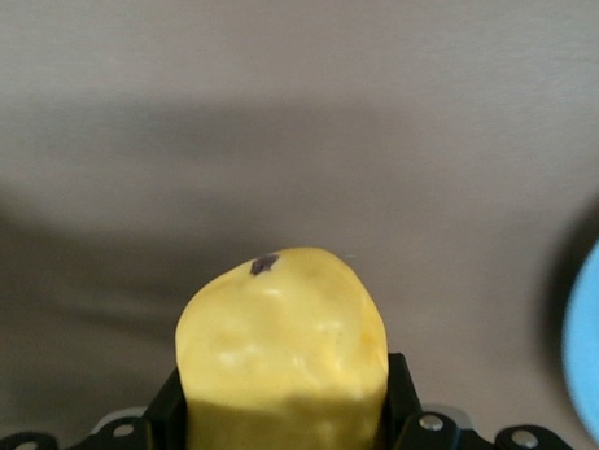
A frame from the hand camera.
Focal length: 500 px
Give me the direct distance from the spot at <230, 49> to the potato at pixel <281, 381>. [centimeters]
~19.5 cm

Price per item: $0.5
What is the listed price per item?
$0.5

Report the depth value at the spot at <512, 392>. [centimeters]
~28.1 cm

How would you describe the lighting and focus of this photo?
The light is soft and fairly dim, with blurry shadows and a slightly soft focus.

Estimate the camera's range to the spot at <346, 388>. [centimeters]
~12.9 cm

Report the depth value at the potato at pixel <281, 381>. [centimeters]
~12.6 cm

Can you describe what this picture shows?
A lumpy yellow object with a dark spot near its top sits between black gripper parts over a plain grey surface, with part of a blue rounded object at the right edge.

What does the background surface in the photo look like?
It is a plain, smooth, greyish surface that looks like brushed metal.

